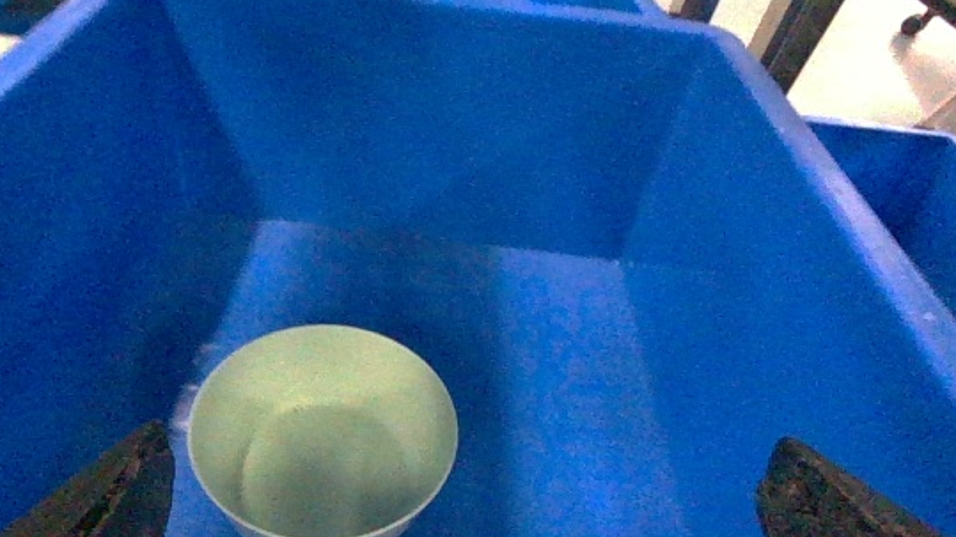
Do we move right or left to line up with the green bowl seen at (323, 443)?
left

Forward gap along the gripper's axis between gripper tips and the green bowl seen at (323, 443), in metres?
0.205 m

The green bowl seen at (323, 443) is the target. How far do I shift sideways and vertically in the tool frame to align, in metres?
left: 0.054 m; down: 0.184 m

